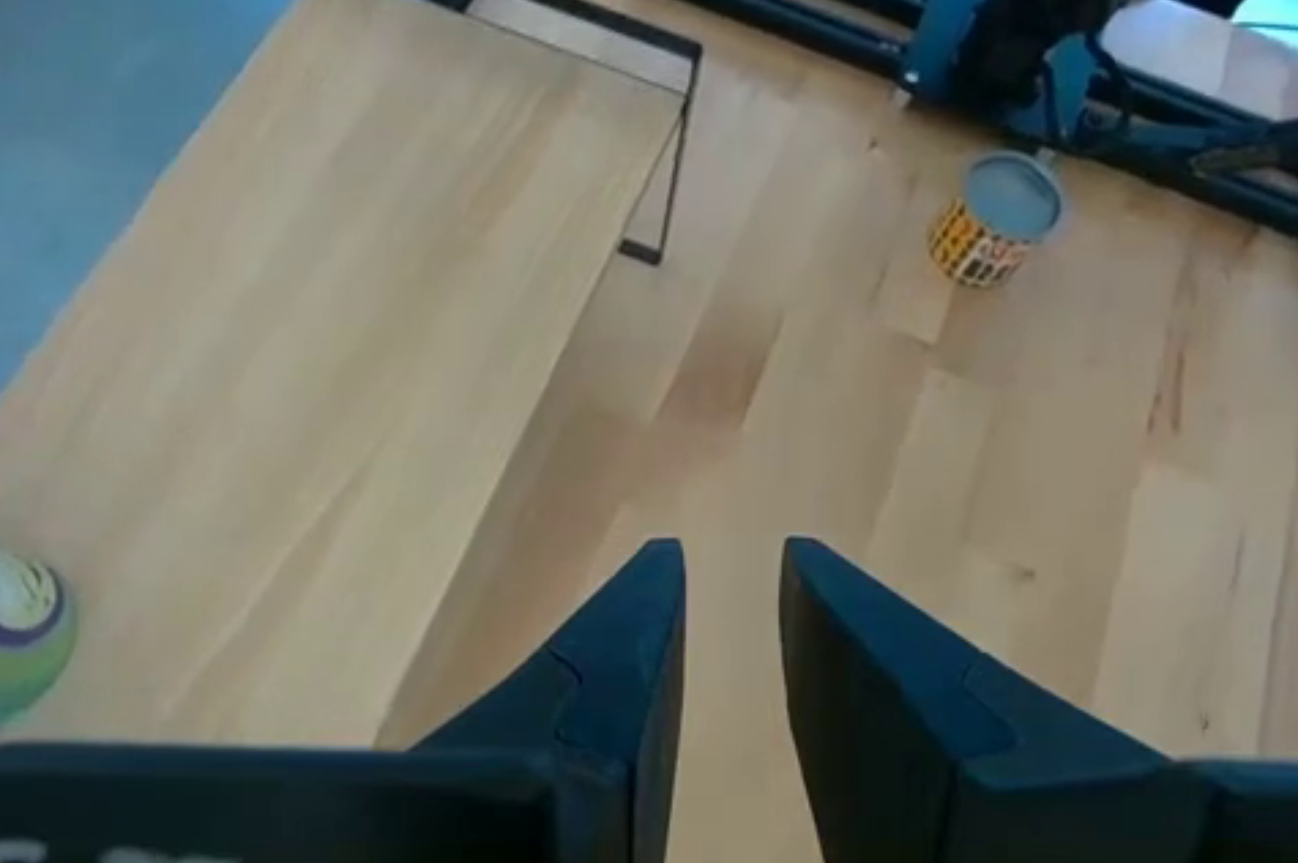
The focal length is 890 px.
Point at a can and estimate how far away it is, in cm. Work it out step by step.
Location: (993, 230)
Edge pixels: (961, 191), (1033, 251)
Apparent span = sqrt((1033 - 961)**2 + (251 - 191)**2) = 94 px
Actual span ~ 5.6 cm
Distance from the camera = focal length * actual span / apparent span = 890 * 5.6 / 94 = 53.0 cm
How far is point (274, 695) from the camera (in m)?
0.314
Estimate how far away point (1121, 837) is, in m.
0.041
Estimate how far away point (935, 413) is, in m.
0.541
